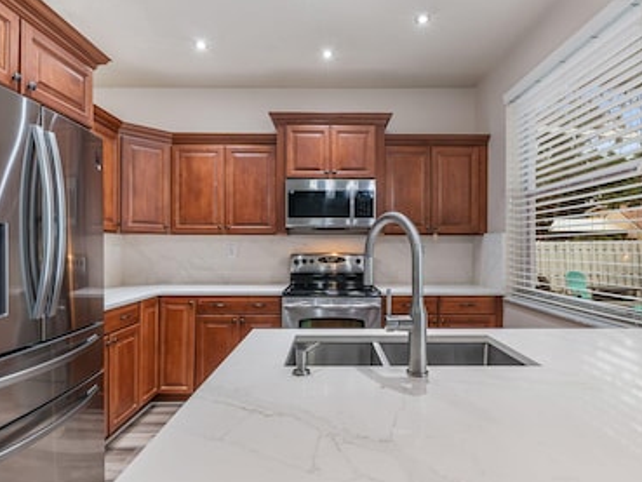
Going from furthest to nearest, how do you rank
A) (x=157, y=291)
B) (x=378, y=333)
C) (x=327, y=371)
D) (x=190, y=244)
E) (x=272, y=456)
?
(x=190, y=244), (x=157, y=291), (x=378, y=333), (x=327, y=371), (x=272, y=456)

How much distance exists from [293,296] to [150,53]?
209 cm

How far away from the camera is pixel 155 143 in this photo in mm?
3913

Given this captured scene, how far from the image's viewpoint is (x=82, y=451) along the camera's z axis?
205 centimetres

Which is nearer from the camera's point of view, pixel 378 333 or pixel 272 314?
pixel 378 333

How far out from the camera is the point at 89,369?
2125 millimetres

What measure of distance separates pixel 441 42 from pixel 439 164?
100 centimetres

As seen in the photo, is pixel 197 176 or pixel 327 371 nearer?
pixel 327 371

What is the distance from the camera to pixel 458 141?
155 inches

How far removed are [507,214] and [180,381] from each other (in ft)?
9.22

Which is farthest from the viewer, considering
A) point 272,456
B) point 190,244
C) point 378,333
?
point 190,244

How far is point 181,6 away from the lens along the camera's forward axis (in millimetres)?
2908

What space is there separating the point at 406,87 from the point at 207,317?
2.62 meters

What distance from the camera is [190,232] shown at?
402 cm

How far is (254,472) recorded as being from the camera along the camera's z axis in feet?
2.05

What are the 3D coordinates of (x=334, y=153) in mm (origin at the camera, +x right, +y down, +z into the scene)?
(122, -698, 3845)

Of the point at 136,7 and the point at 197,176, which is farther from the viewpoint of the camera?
the point at 197,176

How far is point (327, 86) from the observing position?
4196 mm

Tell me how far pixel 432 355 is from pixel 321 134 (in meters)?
2.61

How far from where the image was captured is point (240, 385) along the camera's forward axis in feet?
3.38

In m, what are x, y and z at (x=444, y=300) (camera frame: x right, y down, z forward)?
(0.95, 0.46, 3.57)

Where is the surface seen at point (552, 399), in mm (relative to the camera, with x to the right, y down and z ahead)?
(456, 312, 900)

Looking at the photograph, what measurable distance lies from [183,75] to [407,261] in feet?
8.13
